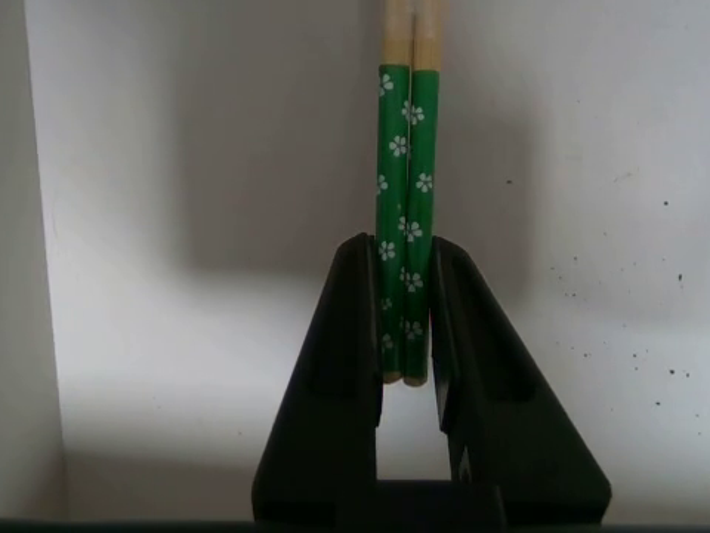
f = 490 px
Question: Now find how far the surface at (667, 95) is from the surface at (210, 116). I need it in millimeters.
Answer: Approx. 124 millimeters.

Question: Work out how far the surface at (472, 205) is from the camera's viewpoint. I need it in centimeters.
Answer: Approx. 13.9 centimeters.

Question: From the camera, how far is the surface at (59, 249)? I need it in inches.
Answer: Approx. 5.6 inches.

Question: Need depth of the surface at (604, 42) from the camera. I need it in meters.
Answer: Approx. 0.126 meters.

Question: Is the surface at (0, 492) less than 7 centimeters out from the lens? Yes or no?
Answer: No.

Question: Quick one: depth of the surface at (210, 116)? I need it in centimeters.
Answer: Approx. 13.4 centimeters.

